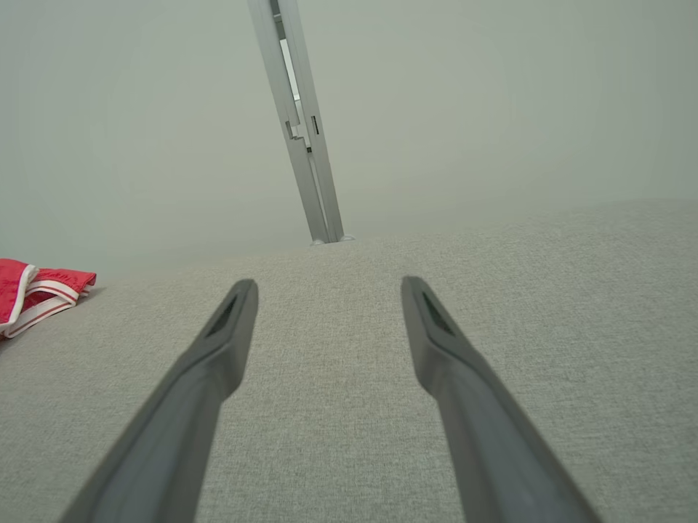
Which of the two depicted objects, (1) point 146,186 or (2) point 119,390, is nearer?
(2) point 119,390

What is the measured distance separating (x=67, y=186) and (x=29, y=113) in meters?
0.169

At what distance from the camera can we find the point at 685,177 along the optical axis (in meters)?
0.705

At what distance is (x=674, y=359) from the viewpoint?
0.786 ft

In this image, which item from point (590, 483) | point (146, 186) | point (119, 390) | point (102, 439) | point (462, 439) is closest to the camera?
point (462, 439)

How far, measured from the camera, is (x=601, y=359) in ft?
0.817

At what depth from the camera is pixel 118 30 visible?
0.622 meters

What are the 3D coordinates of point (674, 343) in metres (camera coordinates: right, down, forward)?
(0.217, 0.055, 0.251)

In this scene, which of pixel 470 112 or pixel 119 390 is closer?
pixel 119 390

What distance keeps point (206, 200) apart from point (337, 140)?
0.321 meters

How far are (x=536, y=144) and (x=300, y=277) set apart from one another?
54.7 cm

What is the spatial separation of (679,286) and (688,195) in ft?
1.938

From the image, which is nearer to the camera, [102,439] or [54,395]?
[102,439]

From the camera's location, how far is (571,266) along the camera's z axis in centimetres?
34.6

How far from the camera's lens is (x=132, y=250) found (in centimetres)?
85.9

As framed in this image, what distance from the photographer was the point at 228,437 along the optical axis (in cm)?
23.8

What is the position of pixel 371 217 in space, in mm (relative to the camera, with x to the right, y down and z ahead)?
(50, -95, 785)

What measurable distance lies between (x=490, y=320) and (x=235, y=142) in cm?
61.7

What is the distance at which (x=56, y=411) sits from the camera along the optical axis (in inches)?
11.21

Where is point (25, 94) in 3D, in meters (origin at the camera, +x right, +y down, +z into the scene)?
(-0.689, -0.359, 0.683)

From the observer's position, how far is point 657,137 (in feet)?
2.210

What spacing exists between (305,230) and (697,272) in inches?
24.89

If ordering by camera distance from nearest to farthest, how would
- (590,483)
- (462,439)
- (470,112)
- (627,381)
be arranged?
(462,439), (590,483), (627,381), (470,112)
